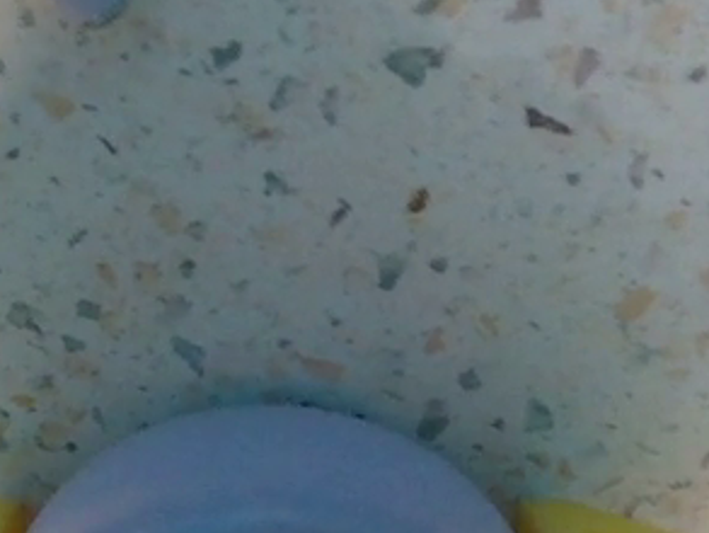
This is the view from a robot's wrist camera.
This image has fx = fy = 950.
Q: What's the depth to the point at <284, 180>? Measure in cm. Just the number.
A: 7.8
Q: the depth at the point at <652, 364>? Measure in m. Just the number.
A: 0.089
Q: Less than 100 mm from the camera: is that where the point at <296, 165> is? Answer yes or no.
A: yes
